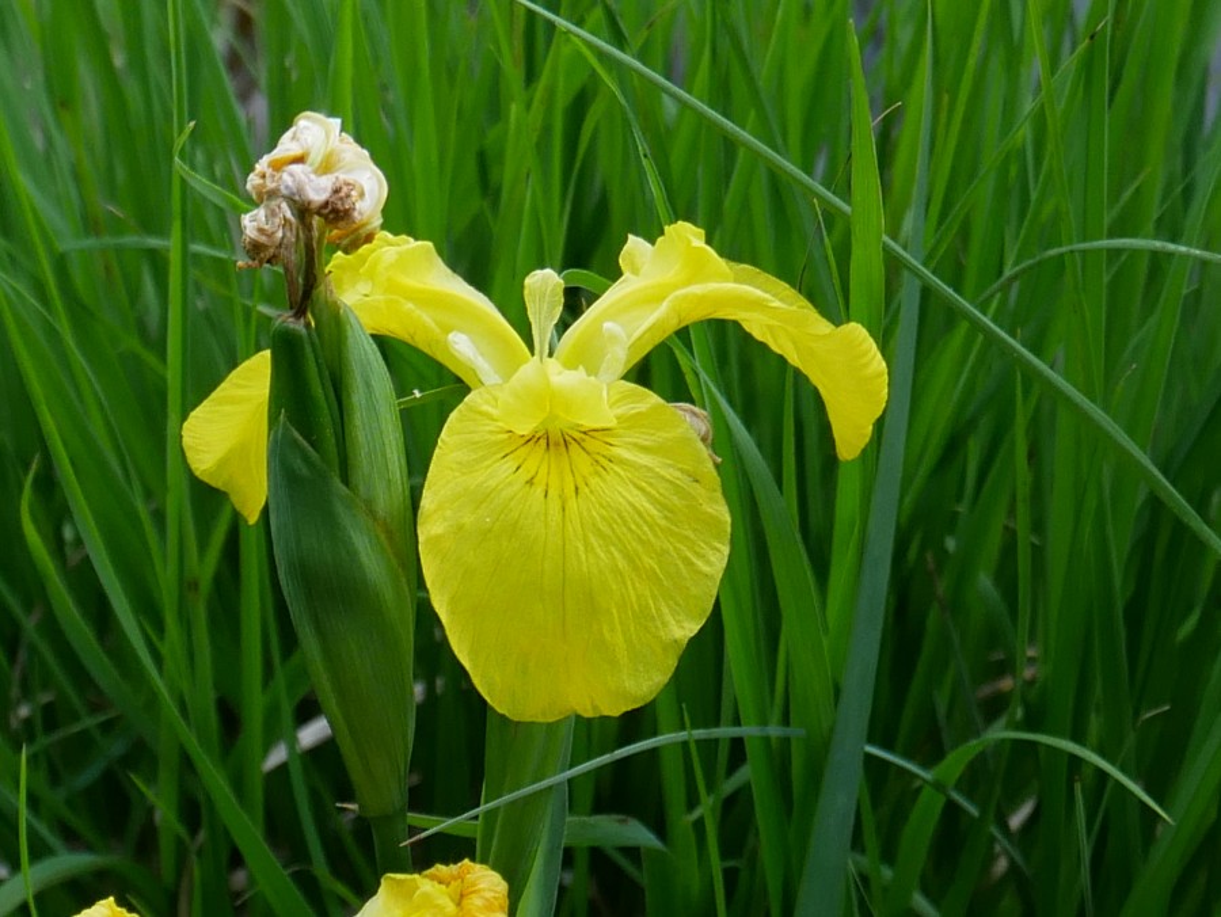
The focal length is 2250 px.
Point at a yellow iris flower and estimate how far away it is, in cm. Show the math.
Pixel: (563, 461)
Edge pixels: (205, 478), (873, 423)
Span in pixels = sqrt((873 - 205)**2 + (478 - 423)**2) = 670 px
True span ~ 8.7 cm
Depth = focal length * true span / span in pixels = 2250 * 8.7 / 670 = 29.2 cm
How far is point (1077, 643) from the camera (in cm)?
37.3
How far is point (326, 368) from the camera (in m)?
0.29
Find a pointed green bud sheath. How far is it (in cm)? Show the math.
Pixel: (349, 547)
Edge pixels: (320, 290), (390, 832)
Span in pixels = sqrt((390 - 320)**2 + (832 - 290)**2) = 547 px
True span ~ 7.3 cm
Depth = focal length * true span / span in pixels = 2250 * 7.3 / 547 = 30.0 cm
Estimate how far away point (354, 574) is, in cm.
29.6
